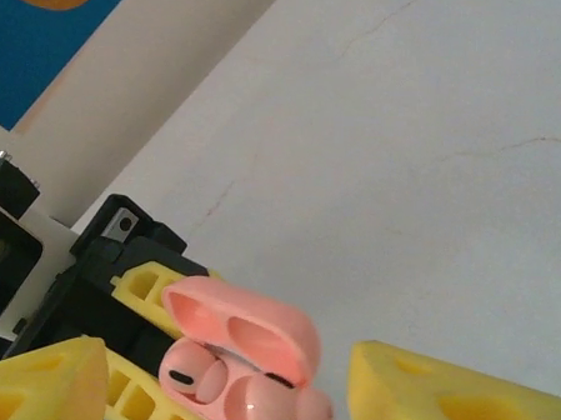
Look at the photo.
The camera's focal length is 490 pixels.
If the camera panned left, would the earbud at pixel (196, 373)'s distance from the centre of the view grow?
no
If you read the photo like a line of Hebrew text, does the earbud at pixel (196, 373) come before or after the middle?
after
